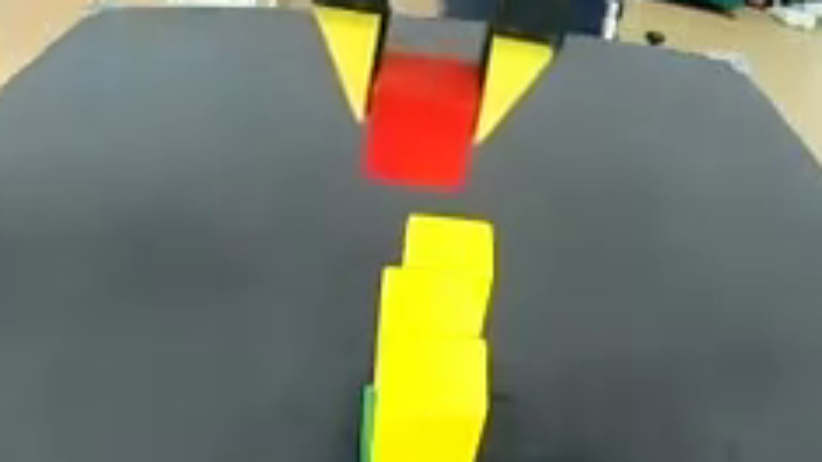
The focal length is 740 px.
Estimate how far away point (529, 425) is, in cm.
30.9
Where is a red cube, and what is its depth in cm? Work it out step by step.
Pixel: (424, 103)
Opposite edges: (414, 182), (430, 57)
Apparent size = √((430 − 414)² + (182 − 57)²) = 126 px
True size ≈ 3.9 cm
Depth = focal length × true size / apparent size = 740 × 3.9 / 126 = 22.9 cm
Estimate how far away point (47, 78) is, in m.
0.56
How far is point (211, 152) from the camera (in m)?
0.47
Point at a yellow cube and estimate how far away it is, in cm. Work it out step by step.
Pixel: (431, 383)
Opposite edges: (377, 401), (488, 410)
Apparent size = √((488 − 377)² + (410 − 401)²) = 111 px
True size ≈ 3.1 cm
Depth = focal length × true size / apparent size = 740 × 3.1 / 111 = 20.7 cm
